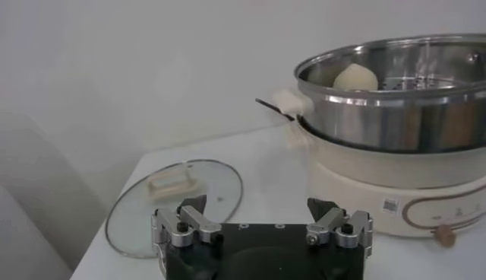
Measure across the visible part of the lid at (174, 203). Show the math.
True size ≈ 27.6 cm
Opposite edges: (107, 238), (237, 172)
Size in pixels = √((237 − 107)² + (238 − 172)²) = 146 px
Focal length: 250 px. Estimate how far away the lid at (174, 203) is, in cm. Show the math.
Depth = focal length × true size ÷ size in pixels = 250 × 27.6 ÷ 146 = 47.3 cm
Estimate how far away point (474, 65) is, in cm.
38.3
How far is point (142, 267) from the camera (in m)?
0.381
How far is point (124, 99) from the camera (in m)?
0.660
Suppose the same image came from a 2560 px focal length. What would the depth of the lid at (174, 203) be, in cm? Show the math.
Depth = focal length × true size ÷ size in pixels = 2560 × 27.6 ÷ 146 = 483.9 cm
